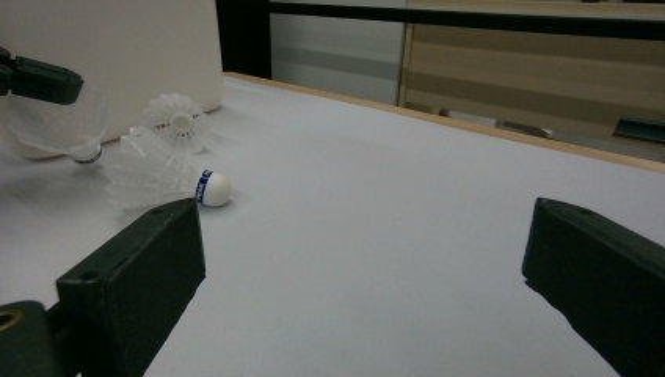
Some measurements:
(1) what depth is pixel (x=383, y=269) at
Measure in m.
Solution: The estimated depth of pixel (x=383, y=269) from the camera is 0.209 m.
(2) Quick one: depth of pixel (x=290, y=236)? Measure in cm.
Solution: Pixel (x=290, y=236) sits 23.6 cm from the camera.
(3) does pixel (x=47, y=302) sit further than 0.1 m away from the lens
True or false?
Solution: true
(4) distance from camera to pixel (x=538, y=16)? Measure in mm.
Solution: The estimated depth of pixel (x=538, y=16) from the camera is 882 mm.
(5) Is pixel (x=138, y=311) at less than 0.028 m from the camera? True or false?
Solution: false
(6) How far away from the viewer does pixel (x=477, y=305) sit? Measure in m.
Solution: From the viewpoint of this photo, pixel (x=477, y=305) is 0.186 m away.
